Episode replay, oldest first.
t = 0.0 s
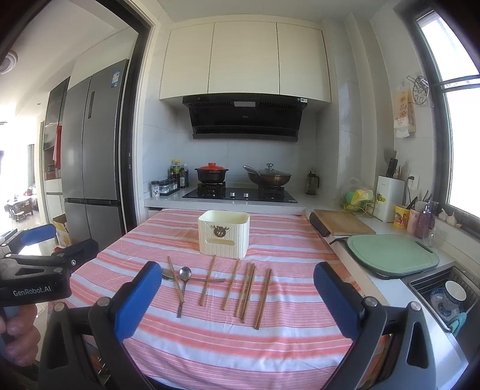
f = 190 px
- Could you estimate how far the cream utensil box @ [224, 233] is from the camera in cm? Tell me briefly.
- Roughly 57.4 centimetres.
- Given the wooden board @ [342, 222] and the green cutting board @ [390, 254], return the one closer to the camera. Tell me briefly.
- The nearer one is the green cutting board.
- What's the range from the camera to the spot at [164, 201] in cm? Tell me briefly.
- Its depth is about 110.1 centimetres.
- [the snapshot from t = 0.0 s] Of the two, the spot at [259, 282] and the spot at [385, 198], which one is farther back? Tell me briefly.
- I'd go with the spot at [385, 198].
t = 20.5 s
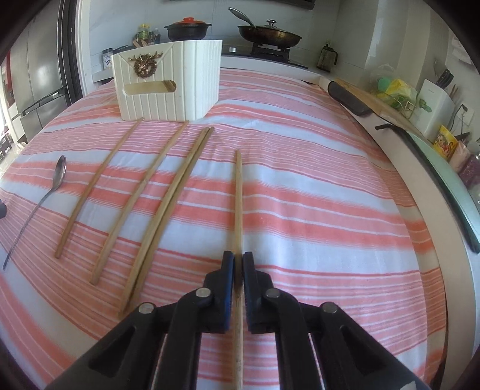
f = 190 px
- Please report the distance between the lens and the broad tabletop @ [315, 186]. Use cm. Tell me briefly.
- I'd say 18.2 centimetres.
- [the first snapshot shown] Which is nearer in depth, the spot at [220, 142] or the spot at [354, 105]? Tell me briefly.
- The spot at [354, 105], I think.
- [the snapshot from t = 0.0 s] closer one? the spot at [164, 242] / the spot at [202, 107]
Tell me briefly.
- That's the spot at [164, 242].
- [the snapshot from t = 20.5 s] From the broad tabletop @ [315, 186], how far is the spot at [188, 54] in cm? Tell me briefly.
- Around 22.0 centimetres.
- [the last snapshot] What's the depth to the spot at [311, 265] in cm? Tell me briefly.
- I'd say 12.8 centimetres.
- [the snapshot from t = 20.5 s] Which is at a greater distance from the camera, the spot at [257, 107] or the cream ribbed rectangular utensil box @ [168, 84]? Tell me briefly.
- The spot at [257, 107] lies farther out.
